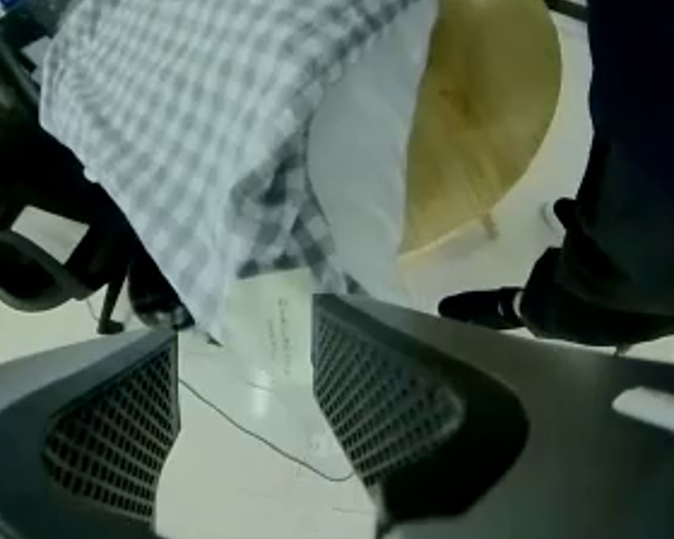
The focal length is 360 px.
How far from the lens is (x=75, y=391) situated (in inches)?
2.71

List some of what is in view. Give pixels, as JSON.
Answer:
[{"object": "pillow", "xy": [362, 157]}]

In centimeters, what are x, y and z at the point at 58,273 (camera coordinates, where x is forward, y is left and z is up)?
(67.9, 59.7, -5.1)

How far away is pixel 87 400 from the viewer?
0.070m

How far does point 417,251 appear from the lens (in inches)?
13.38

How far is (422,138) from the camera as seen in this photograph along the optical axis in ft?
1.181

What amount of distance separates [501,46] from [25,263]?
1001mm

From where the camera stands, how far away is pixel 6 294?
0.654 metres

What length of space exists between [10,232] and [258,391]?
771 mm

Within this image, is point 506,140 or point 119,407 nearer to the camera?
point 119,407

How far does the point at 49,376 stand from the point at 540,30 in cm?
51.3

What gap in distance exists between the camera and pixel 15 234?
545 millimetres

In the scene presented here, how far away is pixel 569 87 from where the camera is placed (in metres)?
1.075

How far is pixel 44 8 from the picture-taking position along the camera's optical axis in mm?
699

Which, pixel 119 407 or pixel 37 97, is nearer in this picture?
pixel 119 407

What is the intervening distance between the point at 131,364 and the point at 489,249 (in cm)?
110.2

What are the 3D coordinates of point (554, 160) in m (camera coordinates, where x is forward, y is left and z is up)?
(1.063, -0.680, 0.284)

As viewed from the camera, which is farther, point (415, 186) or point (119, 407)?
point (415, 186)
